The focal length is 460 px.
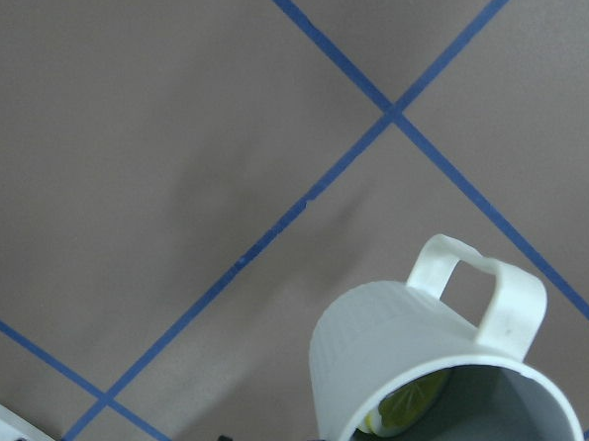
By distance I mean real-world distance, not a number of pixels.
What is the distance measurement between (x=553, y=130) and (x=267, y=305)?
0.29 metres

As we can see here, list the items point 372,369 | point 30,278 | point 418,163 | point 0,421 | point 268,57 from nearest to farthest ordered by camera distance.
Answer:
point 372,369
point 268,57
point 418,163
point 30,278
point 0,421

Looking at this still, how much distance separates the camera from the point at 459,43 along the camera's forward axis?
0.36 m

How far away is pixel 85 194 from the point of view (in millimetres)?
399

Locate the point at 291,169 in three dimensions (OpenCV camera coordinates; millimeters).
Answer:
(-3, -43, 392)

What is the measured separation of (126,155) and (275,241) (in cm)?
14.7

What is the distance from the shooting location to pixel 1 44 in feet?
1.19

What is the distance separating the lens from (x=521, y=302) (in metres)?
0.17

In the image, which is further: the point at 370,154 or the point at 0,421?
the point at 0,421

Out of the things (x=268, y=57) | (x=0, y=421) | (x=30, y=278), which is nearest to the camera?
(x=268, y=57)

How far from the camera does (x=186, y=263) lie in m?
0.42

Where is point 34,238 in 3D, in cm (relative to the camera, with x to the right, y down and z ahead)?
(-23.2, 1.6, 41.2)

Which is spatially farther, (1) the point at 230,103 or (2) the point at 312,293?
(2) the point at 312,293

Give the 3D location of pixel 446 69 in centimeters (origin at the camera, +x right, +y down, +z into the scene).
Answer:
(12.2, -12.1, 36.7)

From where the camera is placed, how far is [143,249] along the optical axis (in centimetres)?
41.5

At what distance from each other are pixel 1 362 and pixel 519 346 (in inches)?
18.63

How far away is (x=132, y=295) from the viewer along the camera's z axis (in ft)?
1.41

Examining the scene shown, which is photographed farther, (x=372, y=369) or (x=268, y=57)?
(x=268, y=57)

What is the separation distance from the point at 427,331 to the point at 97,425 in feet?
1.41

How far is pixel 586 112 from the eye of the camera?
1.235 feet

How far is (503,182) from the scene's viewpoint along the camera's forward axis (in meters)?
0.40

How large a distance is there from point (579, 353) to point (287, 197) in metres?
0.33

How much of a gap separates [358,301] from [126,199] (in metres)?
0.26
